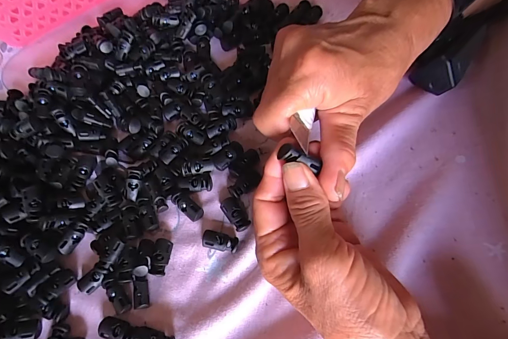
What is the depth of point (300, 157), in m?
0.172
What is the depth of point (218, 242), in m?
0.223
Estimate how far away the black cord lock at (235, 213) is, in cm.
23.4
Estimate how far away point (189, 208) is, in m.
0.230
